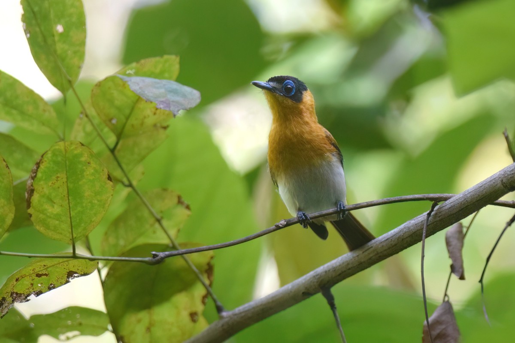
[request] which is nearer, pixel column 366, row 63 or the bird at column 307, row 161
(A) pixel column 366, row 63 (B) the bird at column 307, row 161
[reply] B
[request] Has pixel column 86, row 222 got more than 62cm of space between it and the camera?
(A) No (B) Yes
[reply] A
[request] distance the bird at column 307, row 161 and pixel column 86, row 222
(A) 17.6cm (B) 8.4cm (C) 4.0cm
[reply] A
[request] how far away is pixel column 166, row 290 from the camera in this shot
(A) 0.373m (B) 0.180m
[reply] A
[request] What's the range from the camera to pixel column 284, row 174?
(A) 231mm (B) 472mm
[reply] B
